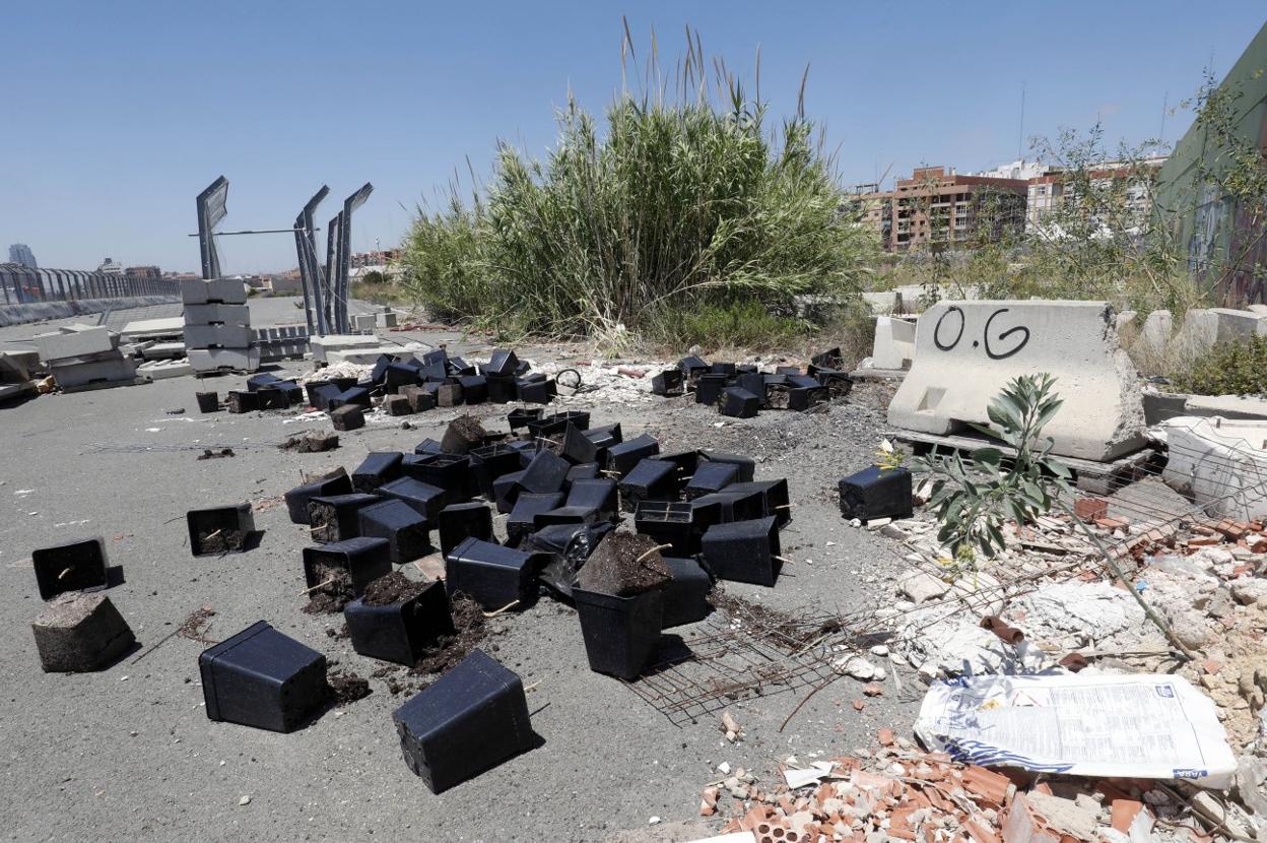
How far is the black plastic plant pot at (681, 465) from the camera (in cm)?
563.7
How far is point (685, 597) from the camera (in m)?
3.803
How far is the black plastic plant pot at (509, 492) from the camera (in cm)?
547.7
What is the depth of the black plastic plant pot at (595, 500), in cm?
500.8
